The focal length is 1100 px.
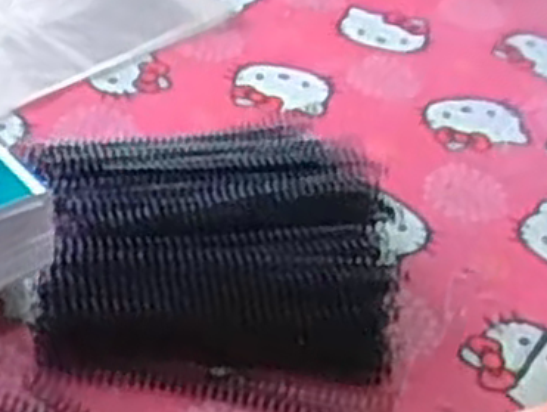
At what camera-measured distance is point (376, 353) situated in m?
0.69

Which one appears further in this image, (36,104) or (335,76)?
(335,76)

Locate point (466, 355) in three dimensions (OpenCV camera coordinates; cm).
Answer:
(12.0, 9.2, 71.6)

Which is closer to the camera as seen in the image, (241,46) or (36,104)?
(36,104)

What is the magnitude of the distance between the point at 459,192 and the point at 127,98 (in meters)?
0.27

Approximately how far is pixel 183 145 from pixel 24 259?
185mm

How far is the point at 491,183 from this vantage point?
862mm

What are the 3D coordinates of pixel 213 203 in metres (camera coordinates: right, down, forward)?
(-0.039, -0.002, 0.709)

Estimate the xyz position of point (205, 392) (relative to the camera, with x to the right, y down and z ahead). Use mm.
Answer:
(-40, 108, 648)

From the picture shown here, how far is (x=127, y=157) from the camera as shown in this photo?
736 mm

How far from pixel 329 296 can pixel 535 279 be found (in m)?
0.18

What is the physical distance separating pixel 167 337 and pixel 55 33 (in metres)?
0.36

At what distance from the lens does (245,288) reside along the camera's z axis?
676mm

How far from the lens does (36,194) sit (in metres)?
0.59

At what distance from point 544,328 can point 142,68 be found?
37.3 centimetres

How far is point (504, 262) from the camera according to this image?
794mm

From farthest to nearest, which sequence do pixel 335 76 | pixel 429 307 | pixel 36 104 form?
pixel 335 76
pixel 36 104
pixel 429 307

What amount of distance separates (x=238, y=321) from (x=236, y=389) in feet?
0.13

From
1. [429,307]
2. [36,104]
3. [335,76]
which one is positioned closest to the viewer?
[429,307]

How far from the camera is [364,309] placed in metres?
0.69

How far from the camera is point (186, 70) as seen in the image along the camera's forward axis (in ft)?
2.98

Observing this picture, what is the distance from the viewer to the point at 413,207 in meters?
0.81

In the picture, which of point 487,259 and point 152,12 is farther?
point 152,12
